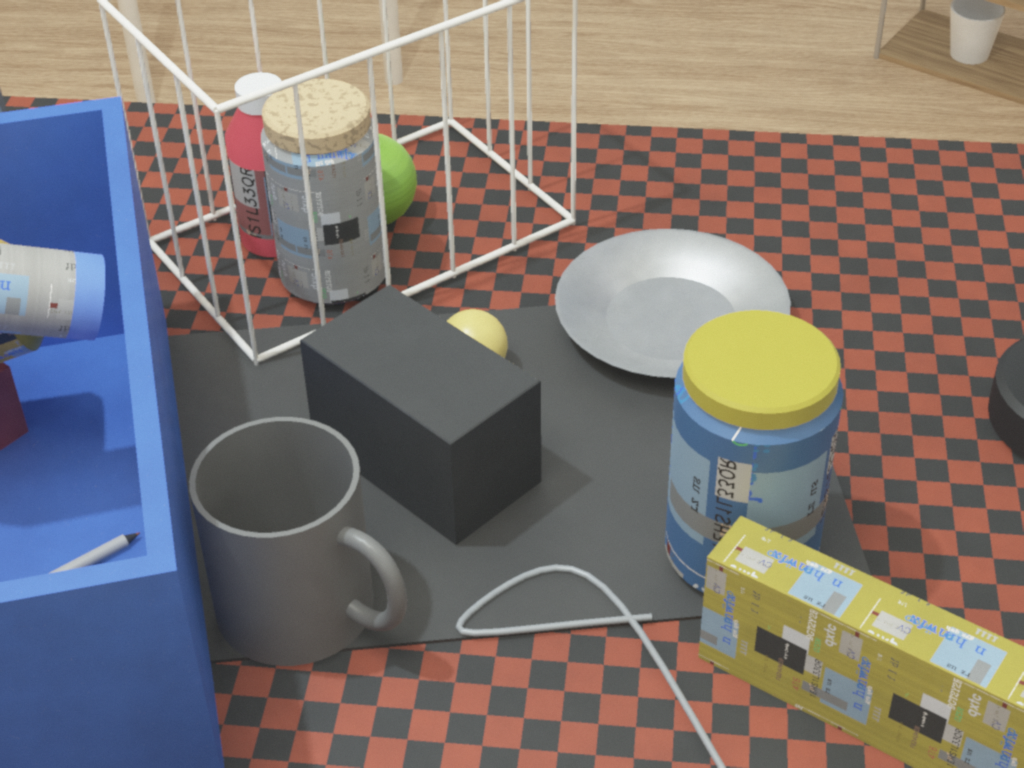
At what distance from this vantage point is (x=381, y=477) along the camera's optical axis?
97.0 centimetres

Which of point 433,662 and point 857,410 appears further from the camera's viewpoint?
point 857,410

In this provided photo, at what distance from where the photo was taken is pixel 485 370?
3.066ft

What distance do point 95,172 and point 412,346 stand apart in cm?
22.5

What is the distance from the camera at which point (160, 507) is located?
74.0cm

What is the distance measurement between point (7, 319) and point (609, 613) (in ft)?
1.154

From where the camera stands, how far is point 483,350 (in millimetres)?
947

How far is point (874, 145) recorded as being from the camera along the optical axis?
1235 millimetres

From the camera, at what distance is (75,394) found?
3.426 ft

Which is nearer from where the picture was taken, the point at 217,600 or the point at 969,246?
the point at 217,600

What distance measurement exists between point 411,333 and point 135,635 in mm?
286

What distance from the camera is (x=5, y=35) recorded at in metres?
2.747

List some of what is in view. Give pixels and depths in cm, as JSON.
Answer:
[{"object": "jar", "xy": [751, 434], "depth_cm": 82.6}]

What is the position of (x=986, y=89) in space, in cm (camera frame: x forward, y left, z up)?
(256.6, -72.1, 44.7)

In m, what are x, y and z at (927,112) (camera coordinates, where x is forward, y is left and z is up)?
(2.533, -0.623, 0.407)

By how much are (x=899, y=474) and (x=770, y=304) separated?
15.0cm

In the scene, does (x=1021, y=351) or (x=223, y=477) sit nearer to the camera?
(x=223, y=477)

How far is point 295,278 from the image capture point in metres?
1.093
